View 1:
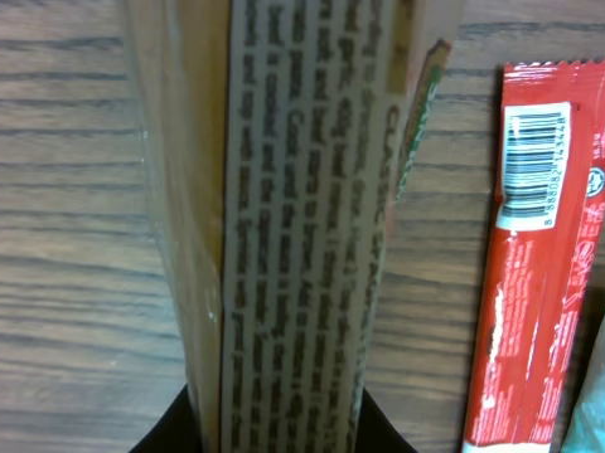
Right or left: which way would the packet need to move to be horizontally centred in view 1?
left
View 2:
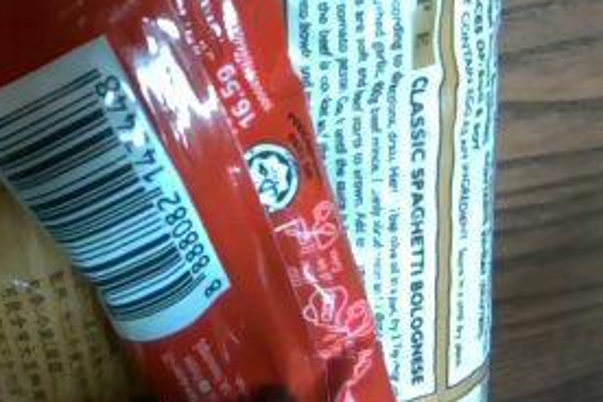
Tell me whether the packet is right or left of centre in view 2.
left
